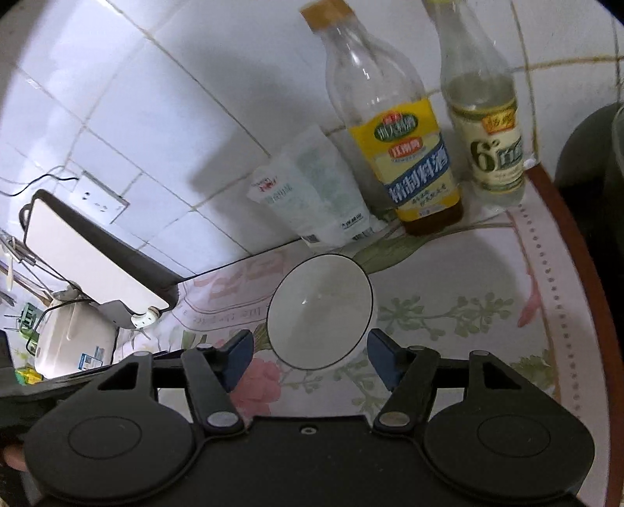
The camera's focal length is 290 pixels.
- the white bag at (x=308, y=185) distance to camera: 0.306 m
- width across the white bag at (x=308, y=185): 0.092 m
